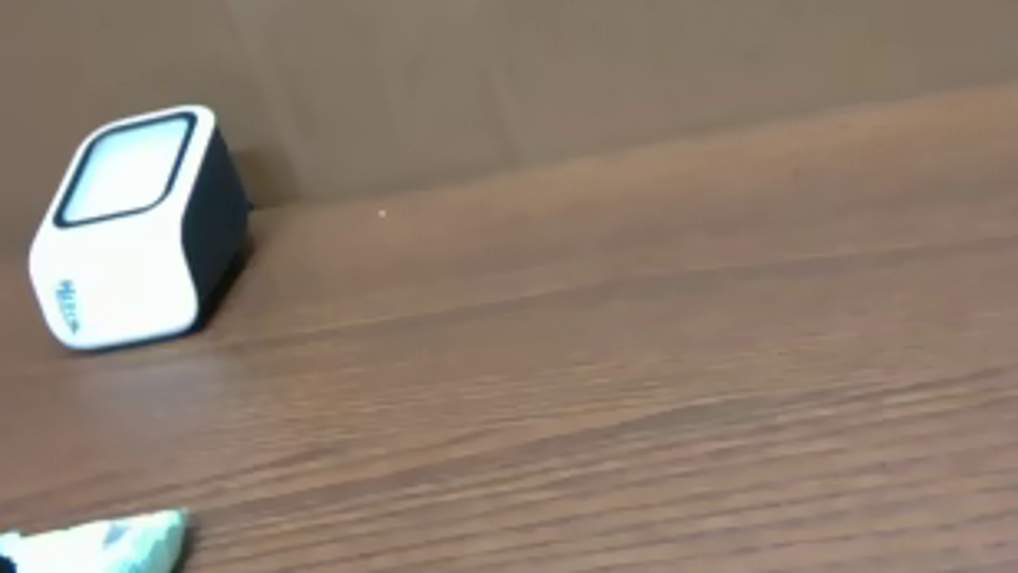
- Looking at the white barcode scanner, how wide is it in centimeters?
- 12.4 centimeters
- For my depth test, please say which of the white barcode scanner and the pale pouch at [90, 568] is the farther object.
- the white barcode scanner
